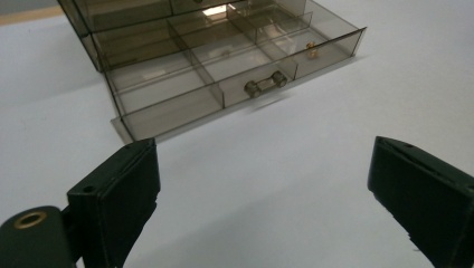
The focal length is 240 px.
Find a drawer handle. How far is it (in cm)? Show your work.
Pixel: (277, 80)
Opposite edges: (246, 92), (284, 76)
Apparent size = √((284 - 246)² + (92 - 76)²) = 41 px
Actual size ≈ 3.4 cm
Depth = focal length · actual size / apparent size = 240 · 3.4 / 41 = 19.9 cm
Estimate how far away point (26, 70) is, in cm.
23.9
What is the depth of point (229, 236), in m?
0.136
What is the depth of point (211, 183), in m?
0.158
